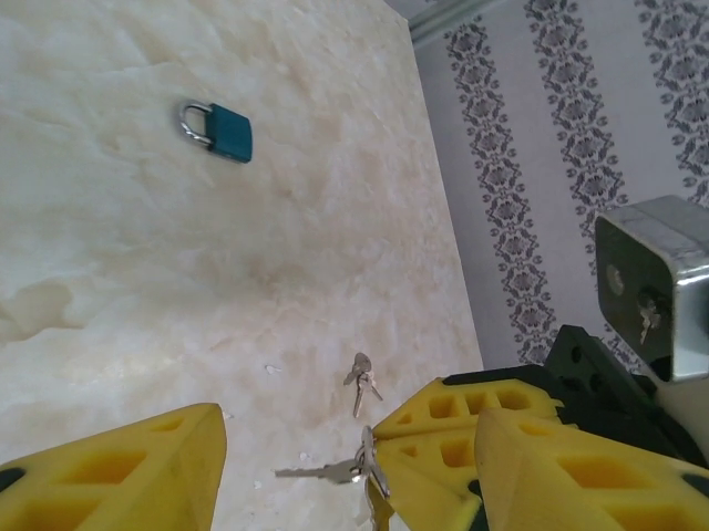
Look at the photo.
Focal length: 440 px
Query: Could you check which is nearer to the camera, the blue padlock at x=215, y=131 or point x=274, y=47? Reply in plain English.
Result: The blue padlock at x=215, y=131, it seems.
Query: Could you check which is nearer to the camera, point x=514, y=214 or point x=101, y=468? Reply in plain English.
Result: Point x=101, y=468, it seems.
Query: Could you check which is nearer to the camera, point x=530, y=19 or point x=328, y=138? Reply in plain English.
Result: Point x=328, y=138, it seems.
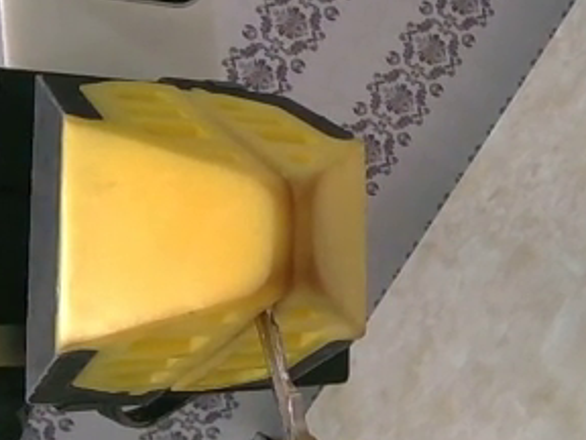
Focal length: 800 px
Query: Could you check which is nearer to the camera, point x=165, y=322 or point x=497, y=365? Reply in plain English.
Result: Point x=165, y=322, it seems.
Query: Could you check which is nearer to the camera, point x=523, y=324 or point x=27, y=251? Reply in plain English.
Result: Point x=27, y=251, it seems.
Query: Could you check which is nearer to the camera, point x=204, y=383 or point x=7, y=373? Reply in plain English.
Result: Point x=204, y=383, it seems.
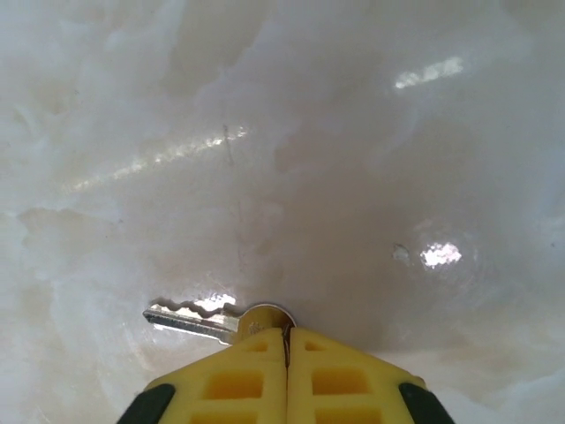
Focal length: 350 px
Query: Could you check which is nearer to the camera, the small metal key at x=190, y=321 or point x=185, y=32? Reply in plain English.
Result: Point x=185, y=32, it seems.
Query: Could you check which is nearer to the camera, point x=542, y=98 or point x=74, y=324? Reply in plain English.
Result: Point x=542, y=98, it seems.
